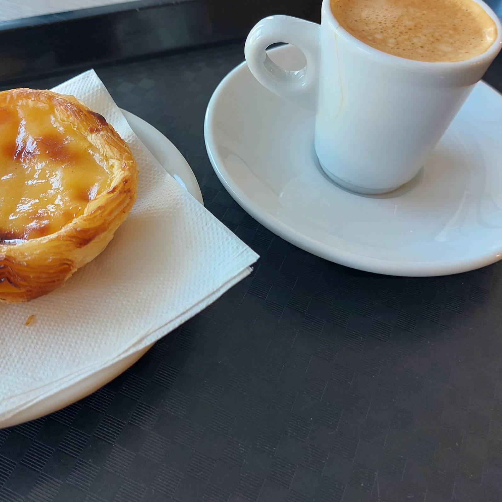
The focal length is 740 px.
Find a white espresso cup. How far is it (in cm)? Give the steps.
Pixel: (366, 96)
Endpoints: (245, 55), (449, 123)
Span in the image = √((449 - 245)² + (123 - 55)²) = 215 px
True span ≈ 7.3 cm
Depth = focal length × true span / span in the image = 740 × 7.3 / 215 = 25.1 cm
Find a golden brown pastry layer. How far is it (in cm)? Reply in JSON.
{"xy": [1, 195], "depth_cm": 22.6}
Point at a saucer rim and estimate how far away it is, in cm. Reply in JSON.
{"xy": [356, 257], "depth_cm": 22.9}
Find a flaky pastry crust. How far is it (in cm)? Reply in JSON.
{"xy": [17, 256], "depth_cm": 20.5}
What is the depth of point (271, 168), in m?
0.271
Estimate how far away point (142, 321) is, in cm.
21.0
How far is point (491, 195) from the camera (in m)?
0.263
